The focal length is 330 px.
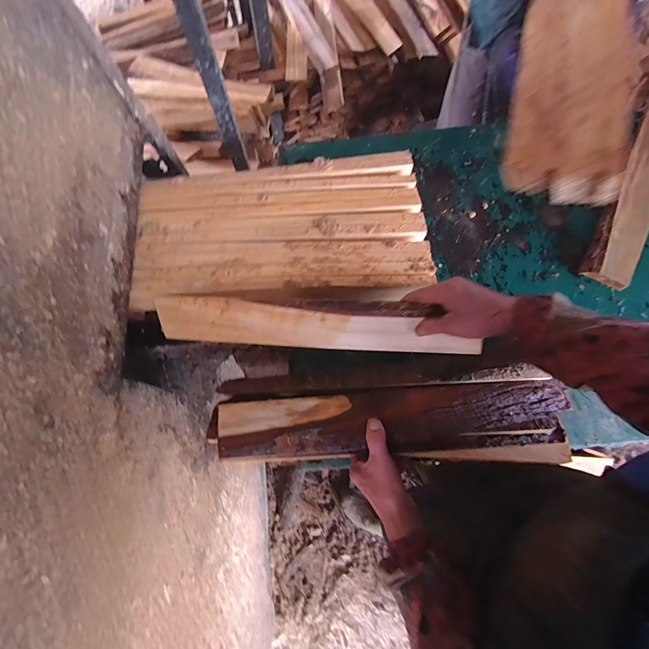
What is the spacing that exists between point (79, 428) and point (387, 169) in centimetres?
59.8

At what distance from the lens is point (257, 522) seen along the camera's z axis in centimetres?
103.6

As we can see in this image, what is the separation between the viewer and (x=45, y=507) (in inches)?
12.05

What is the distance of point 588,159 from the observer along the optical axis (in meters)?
0.513

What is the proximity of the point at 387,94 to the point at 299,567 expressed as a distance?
1.838 m

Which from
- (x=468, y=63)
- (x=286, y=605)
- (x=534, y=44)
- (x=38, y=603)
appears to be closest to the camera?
(x=38, y=603)

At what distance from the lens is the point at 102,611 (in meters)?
0.357

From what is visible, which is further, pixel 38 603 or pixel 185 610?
pixel 185 610

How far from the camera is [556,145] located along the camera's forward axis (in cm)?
55.3

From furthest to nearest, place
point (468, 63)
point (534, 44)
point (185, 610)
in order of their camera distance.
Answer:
point (468, 63) > point (534, 44) > point (185, 610)

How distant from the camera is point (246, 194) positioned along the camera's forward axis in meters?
0.556

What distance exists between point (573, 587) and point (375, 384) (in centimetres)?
28.0

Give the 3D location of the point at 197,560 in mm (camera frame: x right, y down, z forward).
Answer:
(-230, 425, 587)

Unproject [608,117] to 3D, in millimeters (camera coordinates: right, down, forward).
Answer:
(452, -329, 517)

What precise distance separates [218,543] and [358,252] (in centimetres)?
67.2

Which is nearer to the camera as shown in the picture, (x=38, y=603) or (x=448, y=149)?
(x=38, y=603)

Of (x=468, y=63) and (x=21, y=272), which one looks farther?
(x=468, y=63)

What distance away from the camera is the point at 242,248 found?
1.715 ft

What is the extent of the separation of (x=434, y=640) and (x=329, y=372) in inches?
12.67

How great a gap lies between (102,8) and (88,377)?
2.665 m

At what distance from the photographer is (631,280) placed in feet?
1.869

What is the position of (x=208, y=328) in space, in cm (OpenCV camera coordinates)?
(-18.0, 0.6, 50.6)

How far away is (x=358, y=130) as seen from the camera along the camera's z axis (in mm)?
1443
